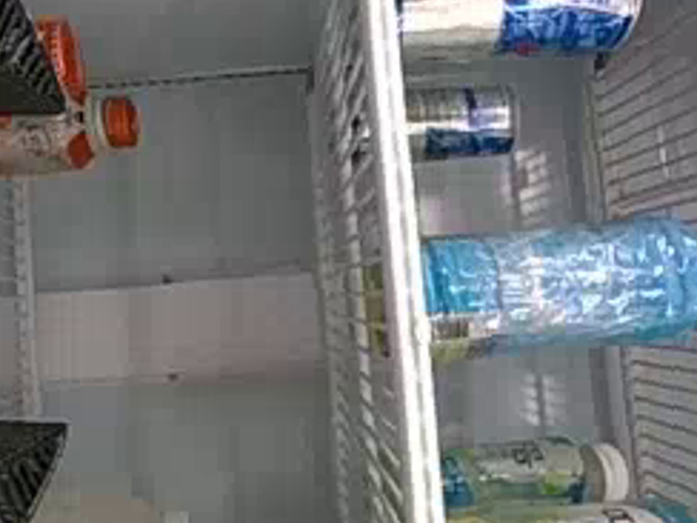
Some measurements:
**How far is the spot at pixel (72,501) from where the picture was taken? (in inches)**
roughly 16.9 in

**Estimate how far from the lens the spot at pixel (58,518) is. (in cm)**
roughly 41.2 cm

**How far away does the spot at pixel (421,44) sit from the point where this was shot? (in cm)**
roughly 31.0 cm

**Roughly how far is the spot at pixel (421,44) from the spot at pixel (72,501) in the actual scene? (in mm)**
roughly 385 mm

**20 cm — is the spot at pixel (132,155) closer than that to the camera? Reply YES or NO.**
NO

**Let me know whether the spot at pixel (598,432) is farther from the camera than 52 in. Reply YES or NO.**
NO

